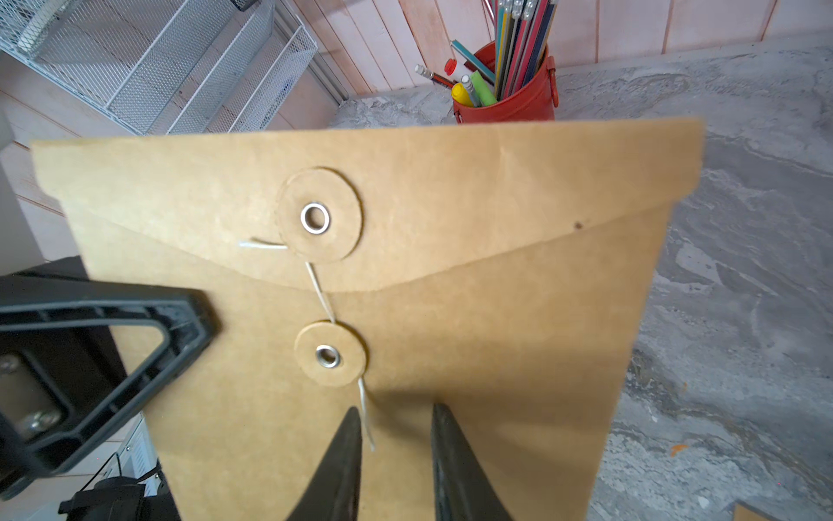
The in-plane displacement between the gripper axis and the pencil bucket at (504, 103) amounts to 4 inches to the right and 3 inches up.
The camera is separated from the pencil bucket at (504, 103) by 11 inches.
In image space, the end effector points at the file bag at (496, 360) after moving up.
